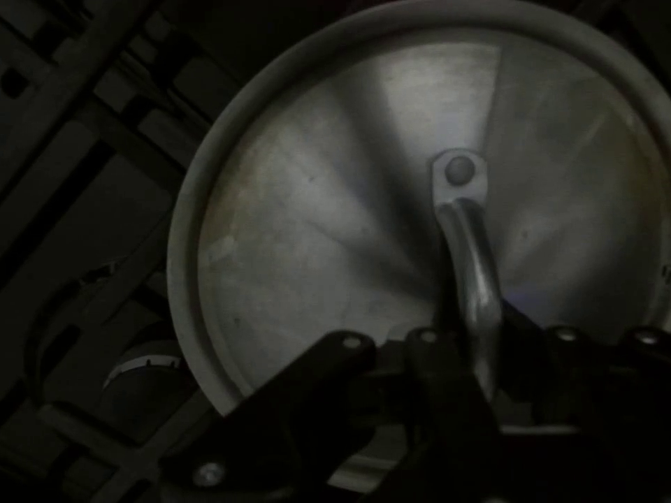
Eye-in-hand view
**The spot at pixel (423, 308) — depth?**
Depth: 14.3 centimetres.

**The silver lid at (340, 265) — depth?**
Depth: 18.2 centimetres.

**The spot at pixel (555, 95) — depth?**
Depth: 15.9 centimetres.

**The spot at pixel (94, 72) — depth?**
Depth: 16.5 centimetres.

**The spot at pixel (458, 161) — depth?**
Depth: 16.6 centimetres.

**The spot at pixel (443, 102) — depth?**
Depth: 16.1 centimetres.

